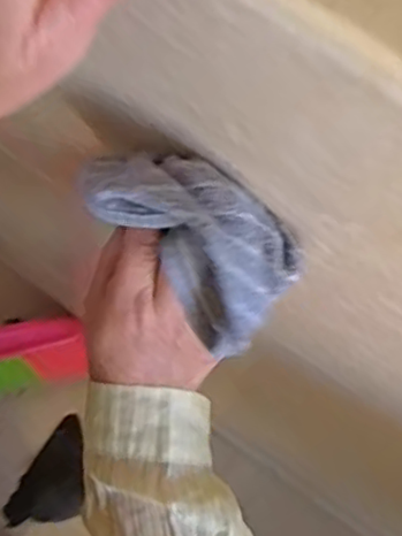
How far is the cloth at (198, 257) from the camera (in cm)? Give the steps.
Opposite edges: (92, 160), (249, 344)
Actual span ≈ 10.3 cm
Span in the image = √((249 - 92)² + (344 - 160)²) = 242 px
Focal length ≈ 750 px
Depth = focal length · actual span / span in the image = 750 · 10.3 / 242 = 31.9 cm
